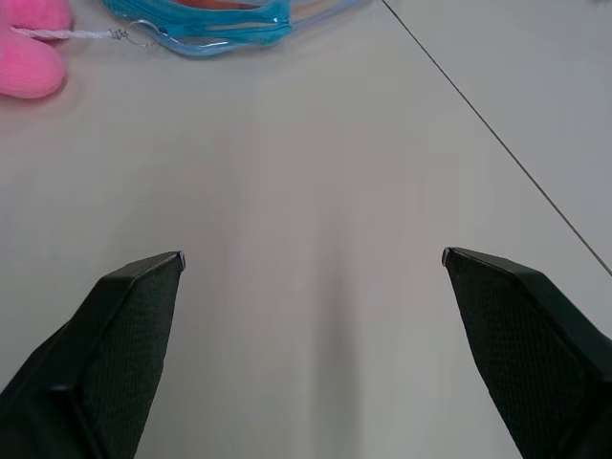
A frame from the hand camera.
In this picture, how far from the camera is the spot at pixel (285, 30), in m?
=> approx. 0.247 m
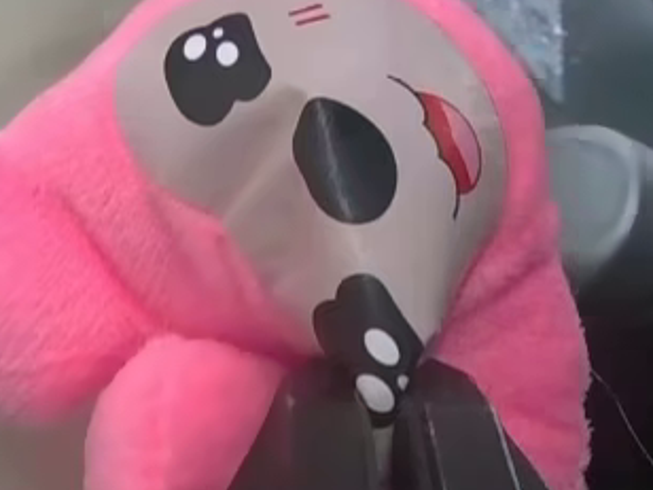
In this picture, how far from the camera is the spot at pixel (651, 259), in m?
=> approx. 0.348 m
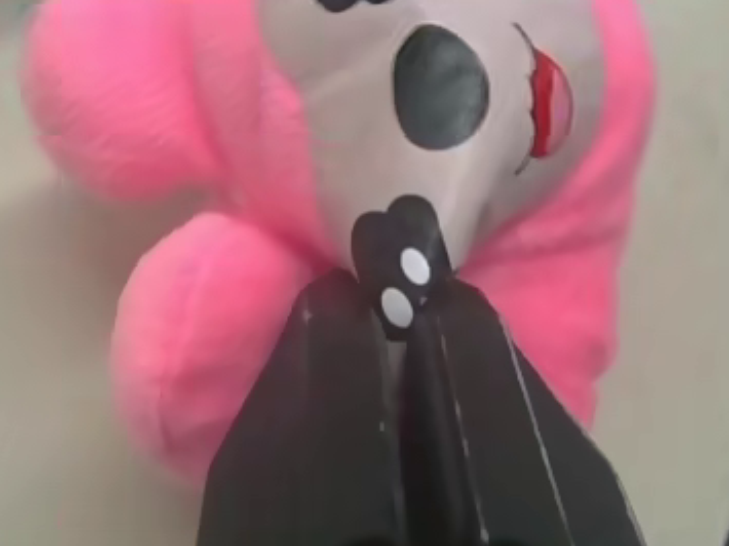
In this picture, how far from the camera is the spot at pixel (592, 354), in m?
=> approx. 0.115 m
